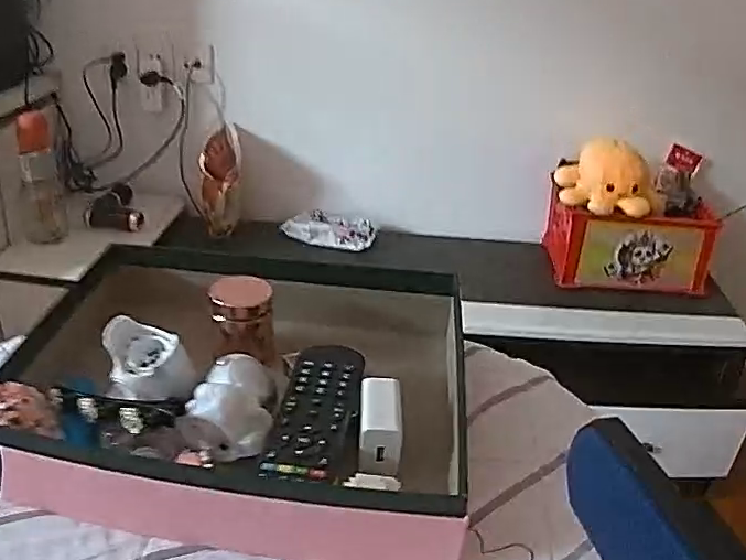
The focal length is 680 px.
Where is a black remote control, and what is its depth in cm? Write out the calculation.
Position in the image: (306, 443)
Endpoints: (280, 404), (355, 421)
Apparent size = sqrt((355 - 280)^2 + (421 - 404)^2) = 77 px
Physical size ≈ 4.5 cm
Depth = focal length * physical size / apparent size = 680 * 4.5 / 77 = 39.7 cm
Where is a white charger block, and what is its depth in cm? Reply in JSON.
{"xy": [380, 394], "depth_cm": 39.0}
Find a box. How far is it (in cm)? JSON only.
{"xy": [631, 255], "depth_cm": 115.9}
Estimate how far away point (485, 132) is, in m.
1.344
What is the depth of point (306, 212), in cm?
148.6
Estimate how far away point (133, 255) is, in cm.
54.1
